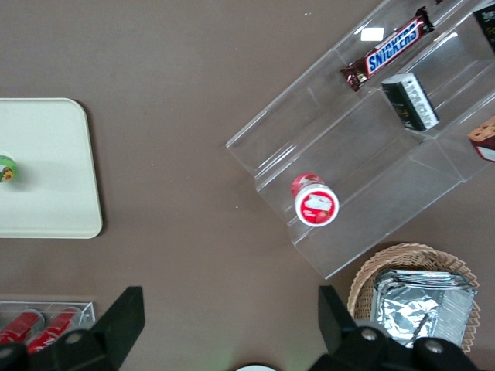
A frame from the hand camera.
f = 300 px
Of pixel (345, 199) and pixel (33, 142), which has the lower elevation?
pixel (33, 142)
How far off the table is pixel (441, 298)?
5.1cm
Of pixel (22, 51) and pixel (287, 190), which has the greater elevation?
pixel (287, 190)
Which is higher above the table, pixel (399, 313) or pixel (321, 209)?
pixel (321, 209)
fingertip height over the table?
40.0cm
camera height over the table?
53.3cm
